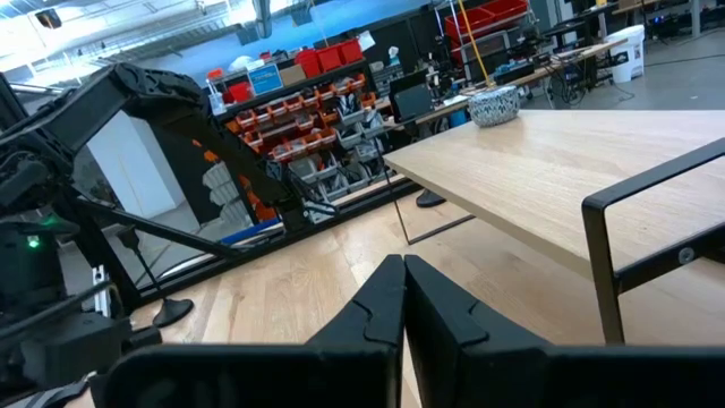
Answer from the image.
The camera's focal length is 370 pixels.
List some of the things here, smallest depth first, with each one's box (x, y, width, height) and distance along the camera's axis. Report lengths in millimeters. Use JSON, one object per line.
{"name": "gray speckled bowl", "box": [469, 86, 51, 41], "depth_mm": 447}
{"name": "blue sign", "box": [248, 63, 35, 32], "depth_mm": 2372}
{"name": "red plastic bin", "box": [295, 49, 28, 29], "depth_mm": 2399}
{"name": "cardboard box", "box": [280, 65, 26, 21], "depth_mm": 2404}
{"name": "red plastic bin", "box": [317, 44, 26, 29], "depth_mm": 2422}
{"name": "red plastic bin", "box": [340, 39, 24, 26], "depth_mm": 2447}
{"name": "orange storage bin", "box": [284, 96, 20, 16], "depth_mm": 2450}
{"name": "black computer monitor", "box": [390, 70, 44, 52], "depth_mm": 2462}
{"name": "red plastic bin", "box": [229, 82, 24, 21], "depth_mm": 2470}
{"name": "orange storage bin", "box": [360, 93, 16, 15], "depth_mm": 2539}

